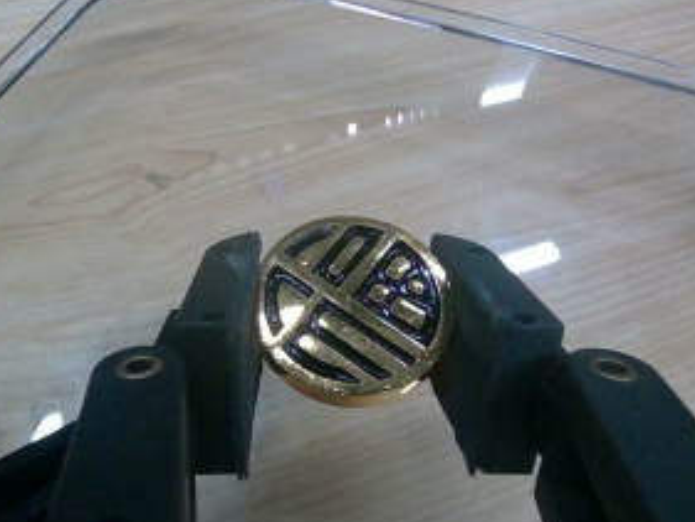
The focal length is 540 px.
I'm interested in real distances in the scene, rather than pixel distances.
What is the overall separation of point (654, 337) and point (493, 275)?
0.094 m

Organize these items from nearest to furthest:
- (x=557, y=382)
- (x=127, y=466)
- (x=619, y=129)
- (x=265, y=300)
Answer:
1. (x=127, y=466)
2. (x=557, y=382)
3. (x=265, y=300)
4. (x=619, y=129)

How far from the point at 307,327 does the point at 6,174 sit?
139mm

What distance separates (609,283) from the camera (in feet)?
0.556

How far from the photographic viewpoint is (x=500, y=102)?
0.212 metres

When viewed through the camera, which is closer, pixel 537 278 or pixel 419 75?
pixel 537 278

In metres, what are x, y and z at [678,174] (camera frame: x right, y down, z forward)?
(0.115, -0.030, 0.199)

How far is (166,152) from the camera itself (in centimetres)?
18.2

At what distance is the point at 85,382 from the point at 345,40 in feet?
0.554

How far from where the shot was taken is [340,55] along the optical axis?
22.1cm

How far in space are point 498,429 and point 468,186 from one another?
118 mm

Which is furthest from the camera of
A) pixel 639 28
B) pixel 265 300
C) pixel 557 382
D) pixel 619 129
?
pixel 639 28

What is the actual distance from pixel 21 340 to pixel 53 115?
3.61 inches

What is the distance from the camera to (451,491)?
0.130m

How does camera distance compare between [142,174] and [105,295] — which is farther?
[142,174]

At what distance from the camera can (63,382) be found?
13.4 cm

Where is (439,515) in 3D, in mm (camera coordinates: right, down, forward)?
(21, 59, 127)

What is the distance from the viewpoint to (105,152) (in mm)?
179

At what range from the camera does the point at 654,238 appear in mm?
181

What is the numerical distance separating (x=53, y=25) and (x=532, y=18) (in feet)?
0.686

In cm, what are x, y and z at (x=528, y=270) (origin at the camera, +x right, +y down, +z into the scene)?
(5.4, 0.3, 16.9)

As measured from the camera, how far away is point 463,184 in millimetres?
186

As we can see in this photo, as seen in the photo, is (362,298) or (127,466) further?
(362,298)
